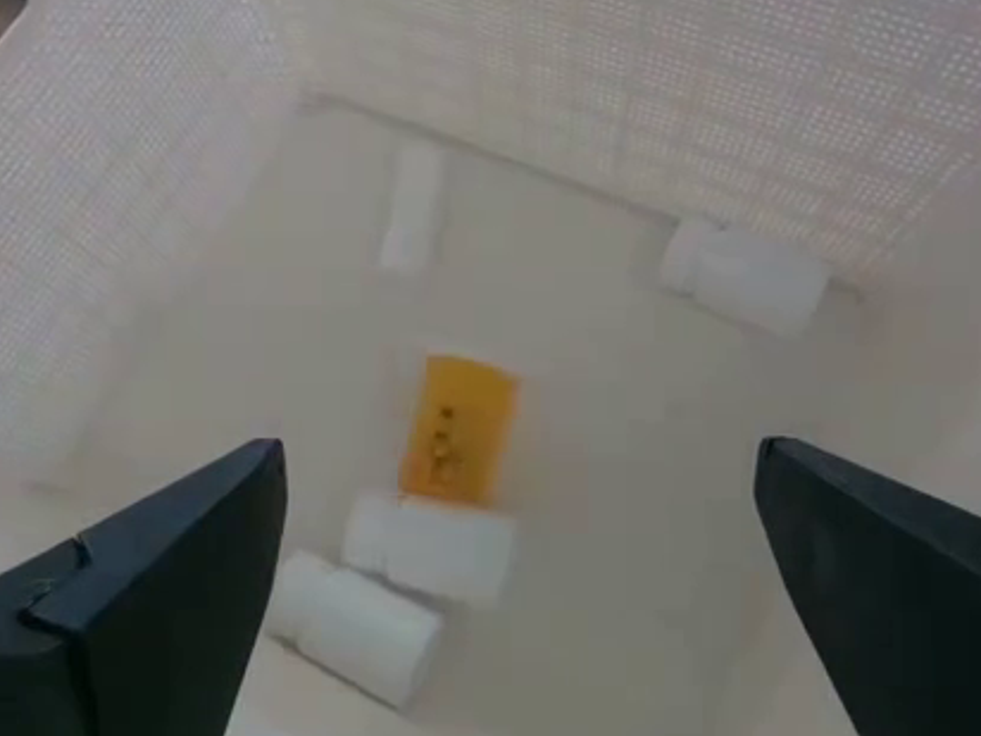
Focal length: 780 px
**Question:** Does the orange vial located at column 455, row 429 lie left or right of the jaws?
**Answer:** Left.

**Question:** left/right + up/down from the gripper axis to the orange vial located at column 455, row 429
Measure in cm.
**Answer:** 2 centimeters left, 10 centimeters down.

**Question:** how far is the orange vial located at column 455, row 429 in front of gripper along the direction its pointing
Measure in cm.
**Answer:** 23 centimeters.

